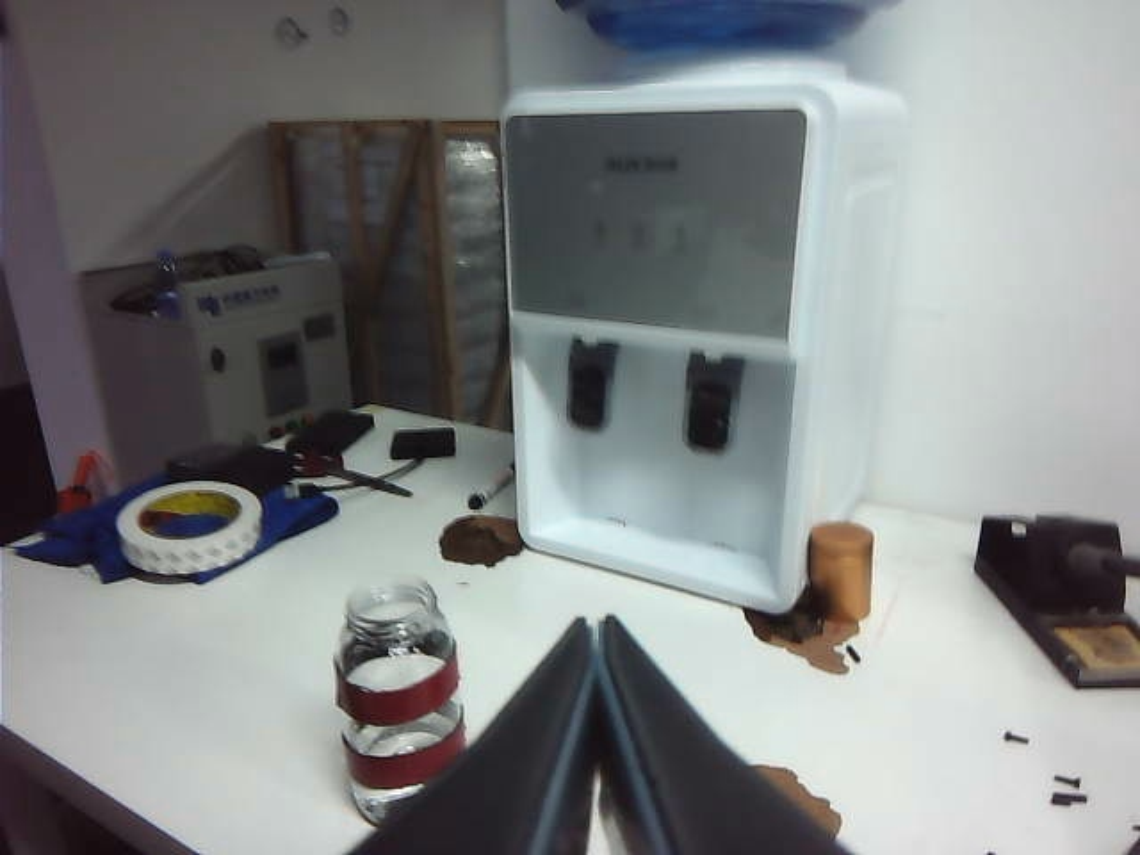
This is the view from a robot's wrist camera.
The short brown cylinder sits 60.5 cm from the camera.
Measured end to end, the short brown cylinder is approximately 7.4 cm.
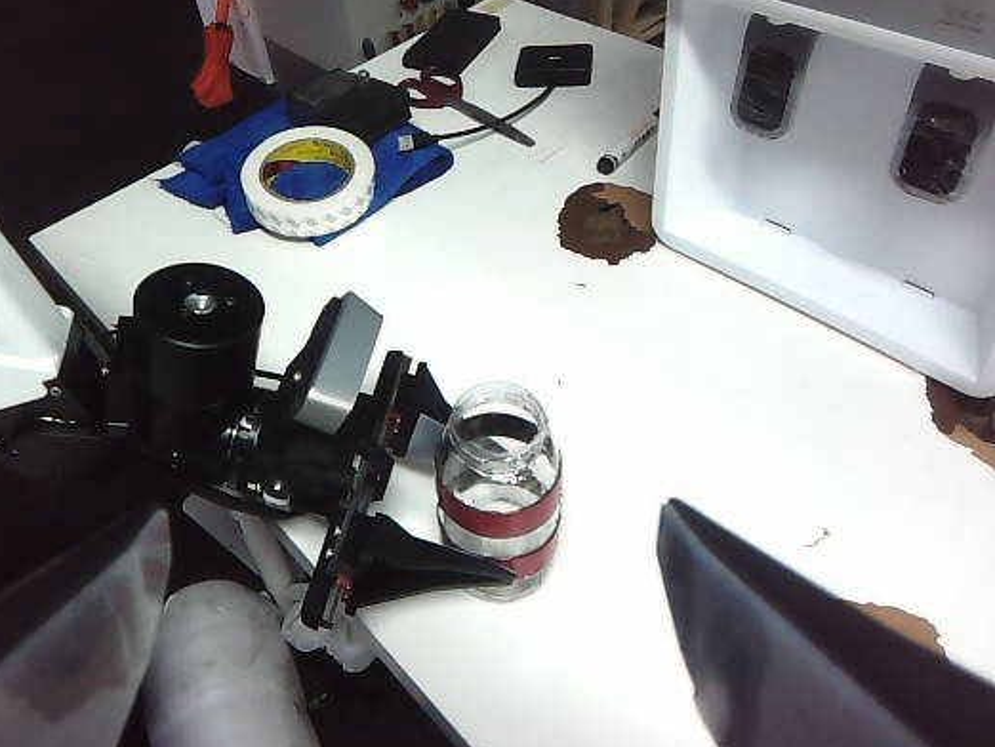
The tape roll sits 70.8 cm from the camera.
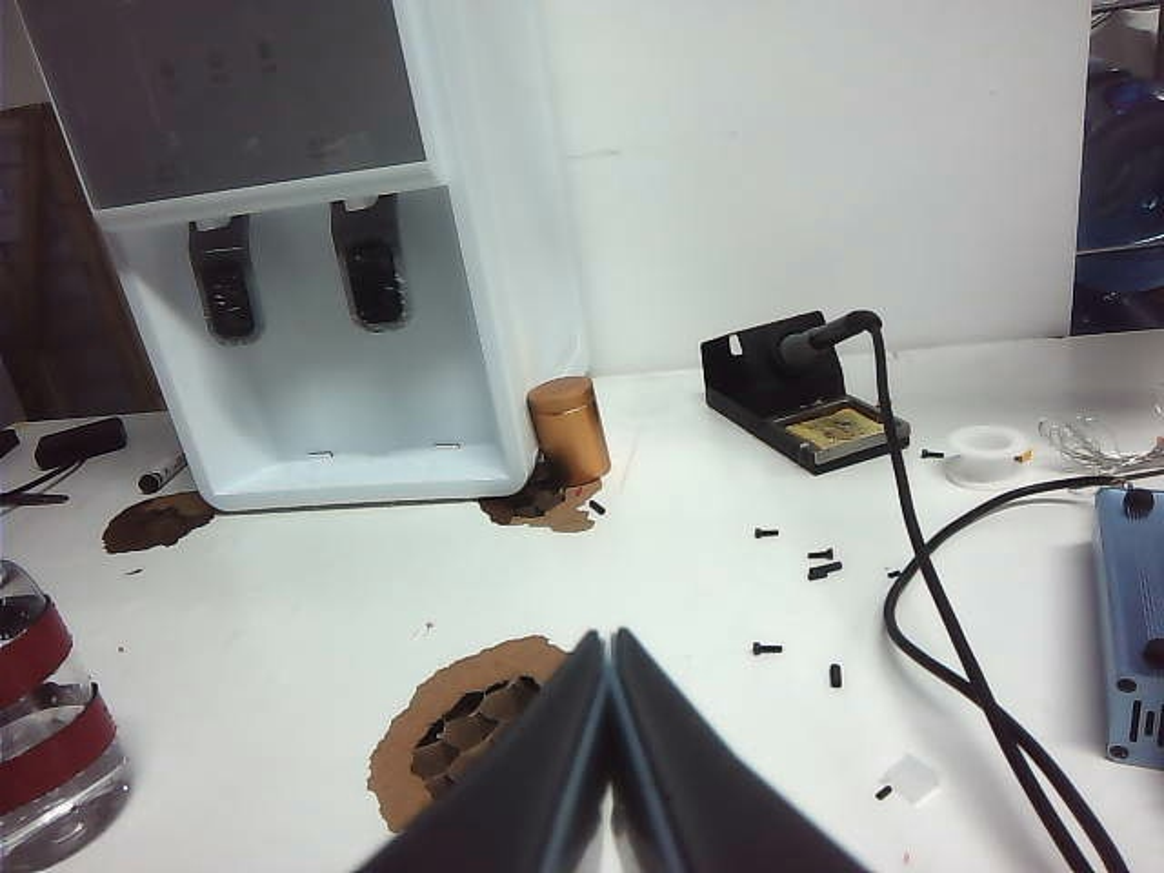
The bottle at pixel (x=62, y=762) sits 31.9 cm from the camera.
